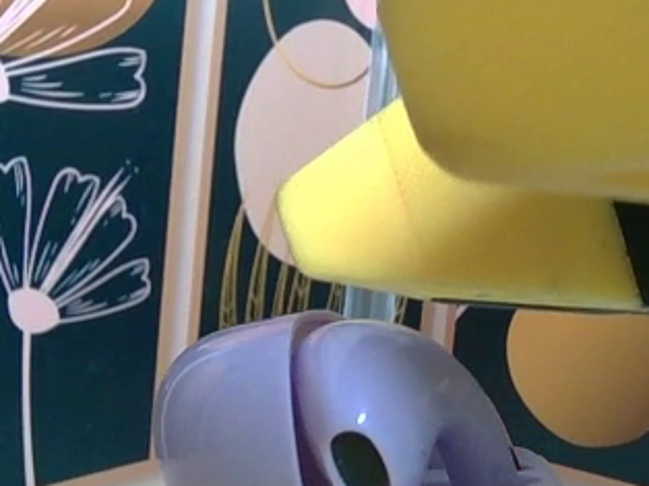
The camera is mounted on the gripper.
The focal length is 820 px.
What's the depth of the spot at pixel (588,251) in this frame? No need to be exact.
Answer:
14 cm
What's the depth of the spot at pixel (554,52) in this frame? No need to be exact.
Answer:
5 cm
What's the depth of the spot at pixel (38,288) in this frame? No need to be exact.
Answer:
62 cm
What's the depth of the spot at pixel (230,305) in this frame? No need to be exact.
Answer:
77 cm
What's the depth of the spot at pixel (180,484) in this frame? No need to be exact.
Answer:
7 cm
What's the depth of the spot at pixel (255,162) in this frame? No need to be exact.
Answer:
78 cm
